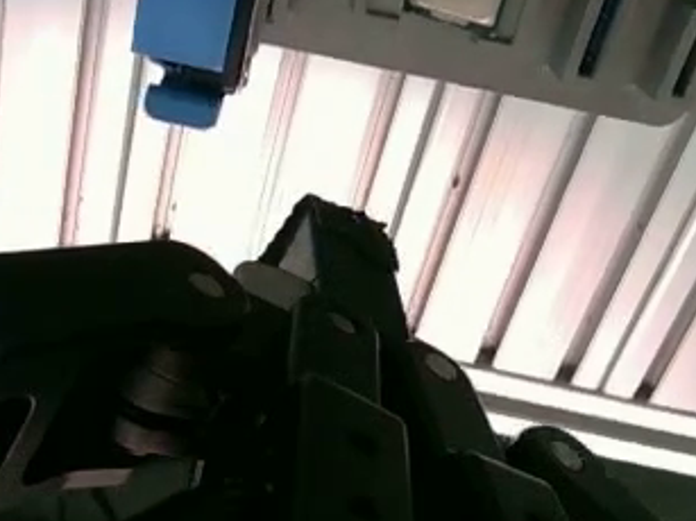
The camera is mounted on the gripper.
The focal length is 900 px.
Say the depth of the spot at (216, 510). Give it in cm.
That's 8.3 cm.
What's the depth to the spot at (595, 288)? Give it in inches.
Roughly 16.3 in.
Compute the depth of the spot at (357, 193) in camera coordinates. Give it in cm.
Maybe 39.0 cm.
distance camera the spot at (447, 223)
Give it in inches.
It's roughly 15.7 in from the lens.
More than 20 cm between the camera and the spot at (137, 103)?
Yes
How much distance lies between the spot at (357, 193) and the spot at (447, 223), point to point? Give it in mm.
Around 42 mm.
